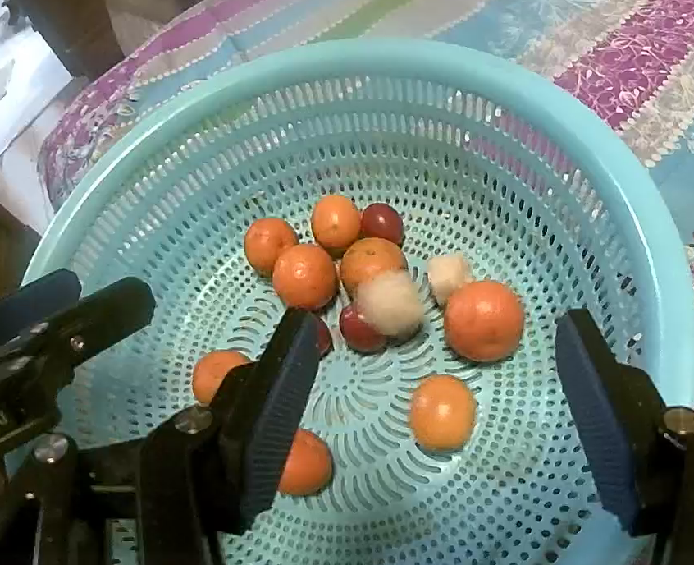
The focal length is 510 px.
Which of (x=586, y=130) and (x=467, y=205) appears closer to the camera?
(x=586, y=130)

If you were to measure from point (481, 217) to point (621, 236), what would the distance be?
0.397 feet

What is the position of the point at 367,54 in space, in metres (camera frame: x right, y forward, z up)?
(0.010, 0.278, 0.134)

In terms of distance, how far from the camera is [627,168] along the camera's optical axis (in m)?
0.188

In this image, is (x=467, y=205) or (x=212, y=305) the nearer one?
(x=467, y=205)

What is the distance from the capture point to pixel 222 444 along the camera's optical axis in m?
0.078

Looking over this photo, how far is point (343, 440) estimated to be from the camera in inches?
11.16

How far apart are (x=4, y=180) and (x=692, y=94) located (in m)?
2.093

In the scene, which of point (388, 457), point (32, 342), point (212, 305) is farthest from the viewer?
point (212, 305)

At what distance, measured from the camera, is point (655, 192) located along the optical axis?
179mm

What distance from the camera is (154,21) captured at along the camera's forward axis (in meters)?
1.180

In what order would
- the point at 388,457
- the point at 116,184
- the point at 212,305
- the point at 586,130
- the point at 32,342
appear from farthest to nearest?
the point at 212,305, the point at 116,184, the point at 388,457, the point at 586,130, the point at 32,342

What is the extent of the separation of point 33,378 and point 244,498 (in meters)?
0.079

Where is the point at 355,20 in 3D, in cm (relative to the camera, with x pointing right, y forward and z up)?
(0.2, 45.7, 25.9)

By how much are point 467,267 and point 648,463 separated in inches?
8.73

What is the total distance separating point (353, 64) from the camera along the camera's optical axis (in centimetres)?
28.4

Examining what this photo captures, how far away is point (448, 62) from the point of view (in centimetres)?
25.7

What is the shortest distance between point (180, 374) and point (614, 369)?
0.975ft

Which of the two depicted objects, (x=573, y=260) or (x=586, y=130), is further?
(x=573, y=260)

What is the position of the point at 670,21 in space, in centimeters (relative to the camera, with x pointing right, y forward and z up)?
(29.8, 35.1, 23.7)

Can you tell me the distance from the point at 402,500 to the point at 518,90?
227mm

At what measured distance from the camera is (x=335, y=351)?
311 mm

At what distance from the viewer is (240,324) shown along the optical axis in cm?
34.1
